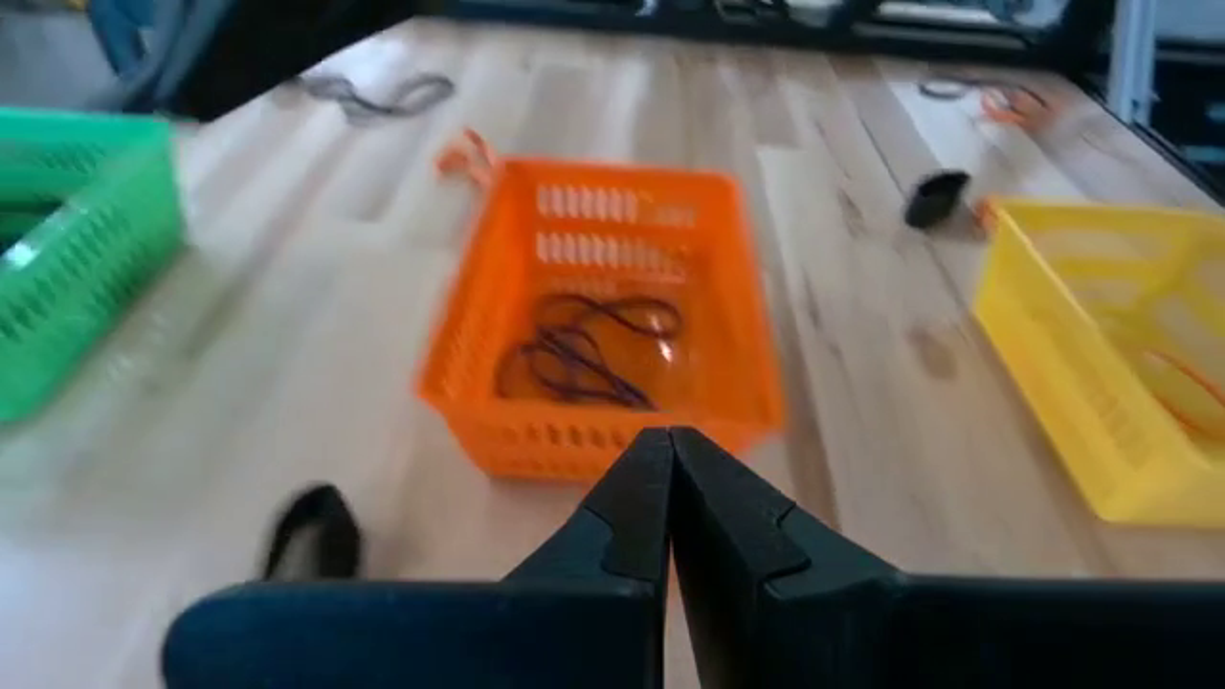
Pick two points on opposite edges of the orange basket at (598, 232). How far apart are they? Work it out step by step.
Actual span ≈ 11.2 cm
Edges: (447, 300), (771, 331)
Span in pixels = √((771 - 447)² + (331 - 300)²) = 325 px
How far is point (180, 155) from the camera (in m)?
0.381
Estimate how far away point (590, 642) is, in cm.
3.5
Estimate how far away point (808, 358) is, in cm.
28.7
